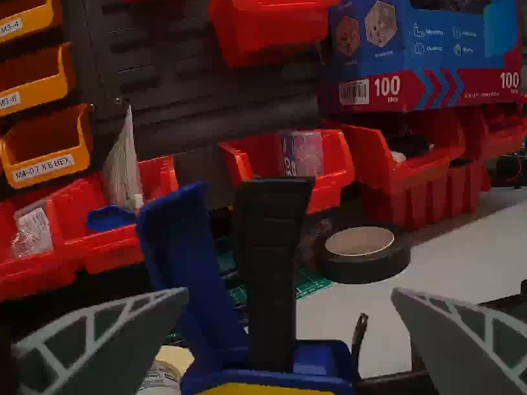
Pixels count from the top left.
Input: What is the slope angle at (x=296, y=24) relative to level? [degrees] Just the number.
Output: 45
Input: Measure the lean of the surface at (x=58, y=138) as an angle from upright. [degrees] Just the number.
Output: 6
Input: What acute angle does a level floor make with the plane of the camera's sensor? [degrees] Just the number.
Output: 75
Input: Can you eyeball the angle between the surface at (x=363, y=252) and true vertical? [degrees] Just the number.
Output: 89
